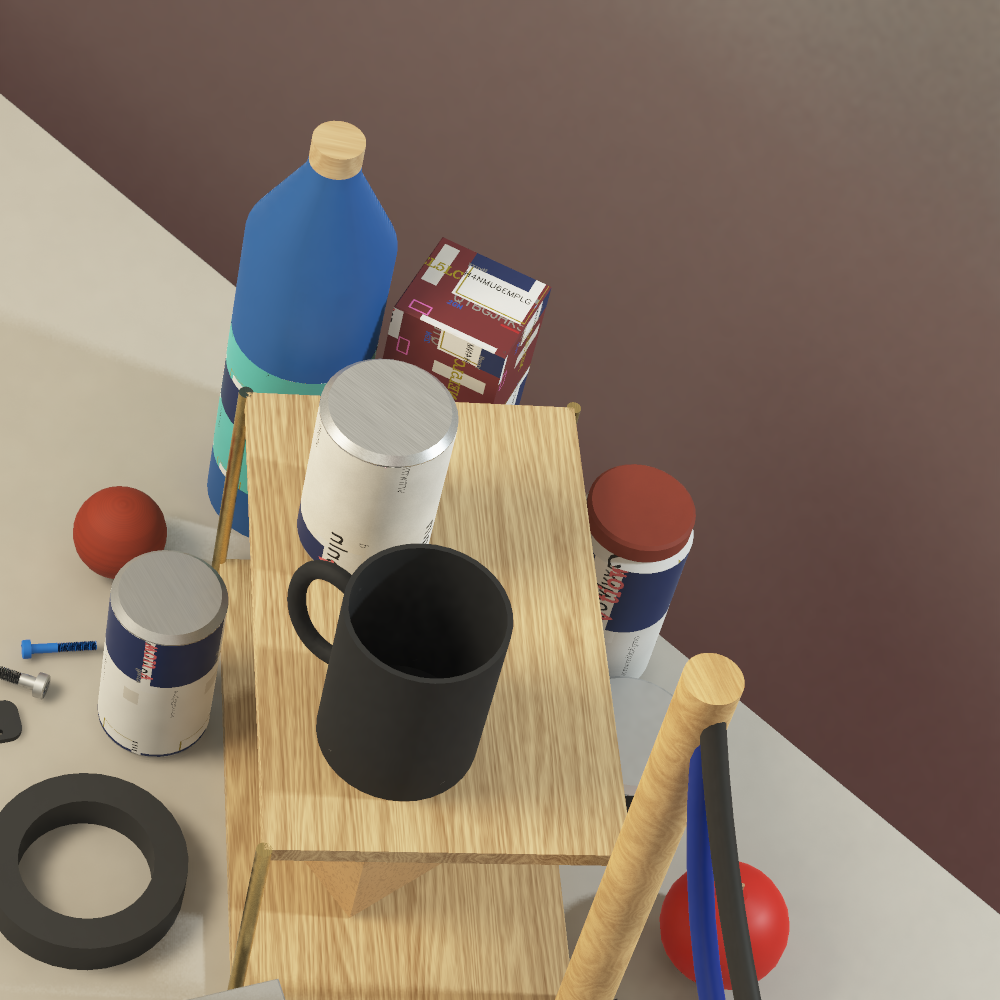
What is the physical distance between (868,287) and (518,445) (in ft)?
1.326

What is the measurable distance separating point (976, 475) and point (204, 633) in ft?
2.082

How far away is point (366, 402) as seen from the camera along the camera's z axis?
1498 mm

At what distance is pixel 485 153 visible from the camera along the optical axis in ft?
7.061

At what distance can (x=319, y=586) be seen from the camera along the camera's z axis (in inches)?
61.27

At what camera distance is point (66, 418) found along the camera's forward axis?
5.958ft

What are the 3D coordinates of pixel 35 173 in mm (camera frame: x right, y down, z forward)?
(-317, -223, 1943)

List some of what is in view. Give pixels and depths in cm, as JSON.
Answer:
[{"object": "mug", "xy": [415, 635], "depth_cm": 150.6}, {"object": "jar", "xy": [637, 557], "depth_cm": 164.8}]

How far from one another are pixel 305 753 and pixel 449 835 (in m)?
0.087

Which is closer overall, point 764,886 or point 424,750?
point 424,750

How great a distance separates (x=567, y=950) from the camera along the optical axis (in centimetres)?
162.6

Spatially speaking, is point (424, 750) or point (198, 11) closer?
point (424, 750)

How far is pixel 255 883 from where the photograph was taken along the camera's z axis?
4.808 ft

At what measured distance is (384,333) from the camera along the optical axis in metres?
2.367

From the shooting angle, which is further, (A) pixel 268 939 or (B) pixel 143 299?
(B) pixel 143 299

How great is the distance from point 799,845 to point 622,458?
1.915ft

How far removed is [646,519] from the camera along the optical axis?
165.5 centimetres

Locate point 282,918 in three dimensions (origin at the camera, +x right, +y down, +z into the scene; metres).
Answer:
(-0.123, 0.236, 1.607)
